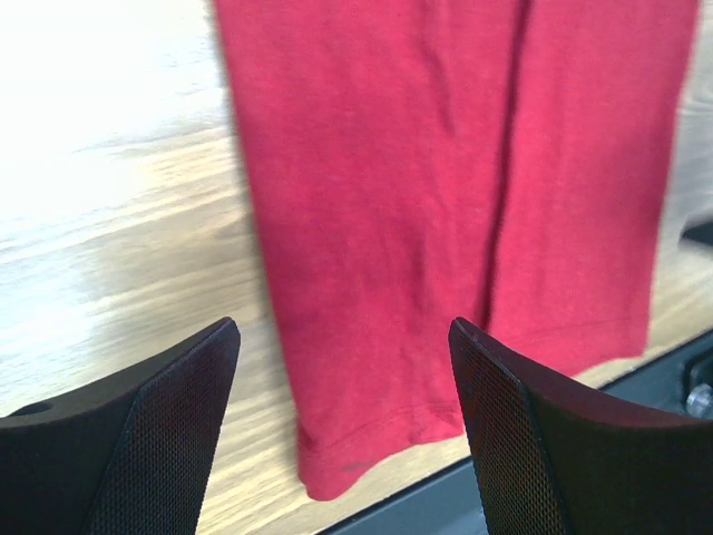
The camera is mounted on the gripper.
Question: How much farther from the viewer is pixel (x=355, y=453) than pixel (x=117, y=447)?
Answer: 14.6 centimeters farther.

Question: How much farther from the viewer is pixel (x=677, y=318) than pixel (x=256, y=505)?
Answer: 10.5 centimeters farther.

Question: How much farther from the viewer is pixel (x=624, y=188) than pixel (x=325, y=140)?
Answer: 8.1 centimeters farther.

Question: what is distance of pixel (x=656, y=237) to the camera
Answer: About 29.0 centimeters.

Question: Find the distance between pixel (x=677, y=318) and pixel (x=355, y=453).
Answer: That's roughly 27.4 centimeters.

